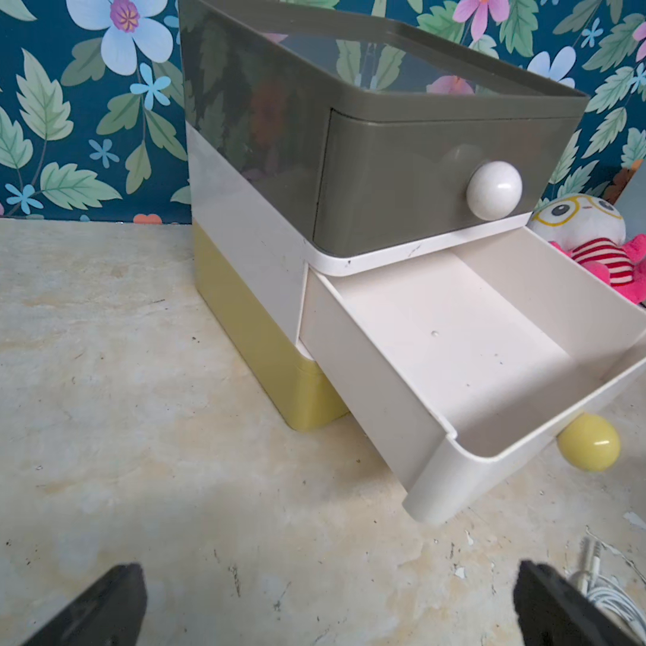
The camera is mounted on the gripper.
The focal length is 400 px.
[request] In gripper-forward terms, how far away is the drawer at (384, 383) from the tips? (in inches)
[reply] ~3.9 inches
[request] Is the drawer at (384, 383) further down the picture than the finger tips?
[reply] No
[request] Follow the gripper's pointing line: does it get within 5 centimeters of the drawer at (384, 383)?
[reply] Yes
